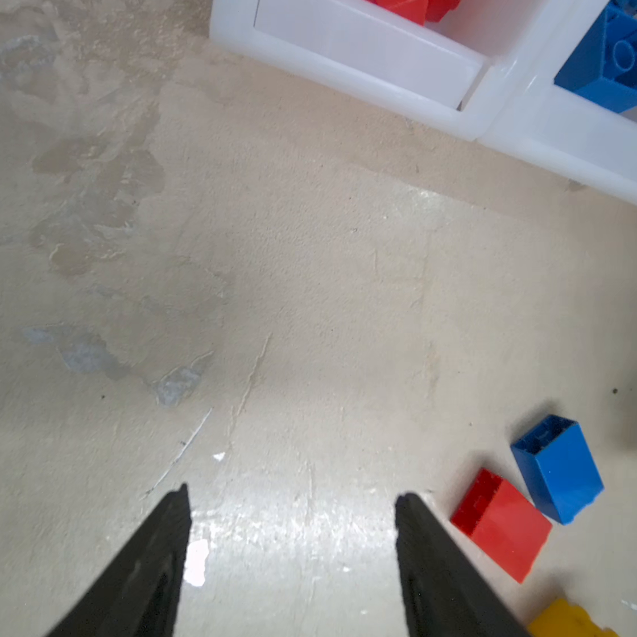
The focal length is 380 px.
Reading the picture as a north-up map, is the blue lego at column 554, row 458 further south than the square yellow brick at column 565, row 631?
no
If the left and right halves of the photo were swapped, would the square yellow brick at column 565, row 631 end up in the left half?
yes
